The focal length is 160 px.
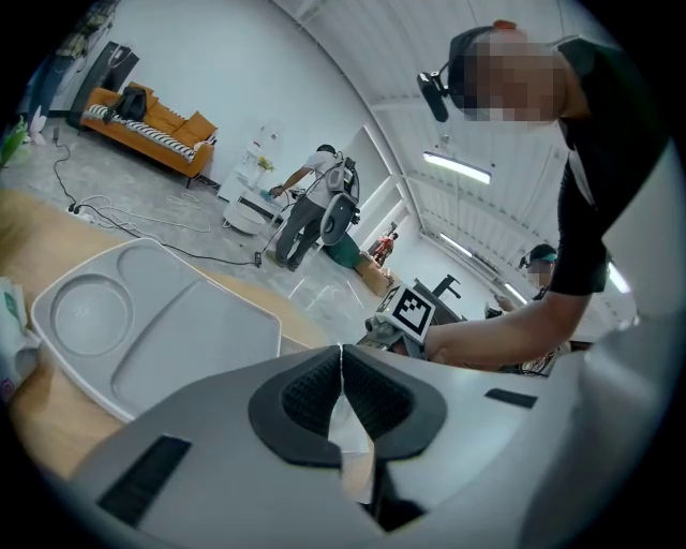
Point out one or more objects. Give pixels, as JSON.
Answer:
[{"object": "lid", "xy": [162, 322]}]

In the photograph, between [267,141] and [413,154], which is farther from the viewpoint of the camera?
[413,154]

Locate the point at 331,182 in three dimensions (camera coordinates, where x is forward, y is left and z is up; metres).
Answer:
(1.333, 0.081, 0.775)

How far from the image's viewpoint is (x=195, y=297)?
7.03 inches

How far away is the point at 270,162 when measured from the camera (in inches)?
54.86

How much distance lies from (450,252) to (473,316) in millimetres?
2075

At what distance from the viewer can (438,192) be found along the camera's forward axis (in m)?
3.384

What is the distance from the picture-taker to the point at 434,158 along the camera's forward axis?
2073 mm

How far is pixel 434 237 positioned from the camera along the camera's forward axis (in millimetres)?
4681

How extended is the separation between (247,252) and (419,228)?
5.153m

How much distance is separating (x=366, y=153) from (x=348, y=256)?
2.305 m

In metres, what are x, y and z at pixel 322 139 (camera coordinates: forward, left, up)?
(2.294, 0.317, 2.205)

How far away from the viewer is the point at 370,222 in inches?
175.75

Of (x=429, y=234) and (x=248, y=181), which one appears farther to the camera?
(x=429, y=234)

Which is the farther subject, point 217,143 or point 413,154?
point 413,154

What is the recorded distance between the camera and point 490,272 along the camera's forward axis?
146.10 inches

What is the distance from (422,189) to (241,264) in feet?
14.898

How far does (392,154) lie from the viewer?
3.258 m
